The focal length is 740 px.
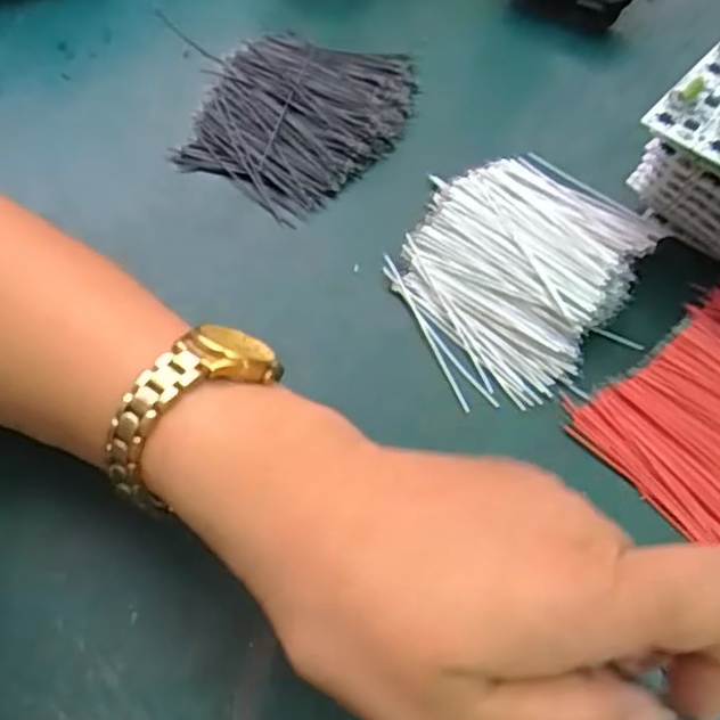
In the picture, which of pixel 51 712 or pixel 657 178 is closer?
pixel 51 712

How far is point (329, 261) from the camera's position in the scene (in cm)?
33.5

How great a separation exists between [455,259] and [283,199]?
3.65 inches

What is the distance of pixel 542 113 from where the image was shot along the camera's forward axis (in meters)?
0.393

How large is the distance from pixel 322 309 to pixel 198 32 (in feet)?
0.661

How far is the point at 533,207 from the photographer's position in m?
0.333

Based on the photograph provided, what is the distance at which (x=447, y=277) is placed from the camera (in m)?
0.320

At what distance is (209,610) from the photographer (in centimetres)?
25.8

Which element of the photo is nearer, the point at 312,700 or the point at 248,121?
the point at 312,700

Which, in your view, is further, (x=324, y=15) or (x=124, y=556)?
(x=324, y=15)

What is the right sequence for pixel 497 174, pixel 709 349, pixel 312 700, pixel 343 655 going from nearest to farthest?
1. pixel 343 655
2. pixel 312 700
3. pixel 709 349
4. pixel 497 174

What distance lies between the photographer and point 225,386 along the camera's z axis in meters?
0.208

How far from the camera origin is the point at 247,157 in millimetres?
362

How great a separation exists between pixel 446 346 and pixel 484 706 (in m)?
0.177

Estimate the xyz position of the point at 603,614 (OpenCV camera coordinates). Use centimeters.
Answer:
(5.2, 5.4, 15.6)

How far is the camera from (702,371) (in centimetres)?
28.5

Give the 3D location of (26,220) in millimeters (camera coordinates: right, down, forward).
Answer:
(-118, -50, 261)

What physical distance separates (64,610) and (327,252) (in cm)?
18.2

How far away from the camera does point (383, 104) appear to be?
1.203 ft

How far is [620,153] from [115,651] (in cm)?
31.6

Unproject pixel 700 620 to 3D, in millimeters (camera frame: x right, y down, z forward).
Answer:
(74, 57, 160)

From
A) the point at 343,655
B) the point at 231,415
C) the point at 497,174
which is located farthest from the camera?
the point at 497,174

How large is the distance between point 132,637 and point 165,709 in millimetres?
27
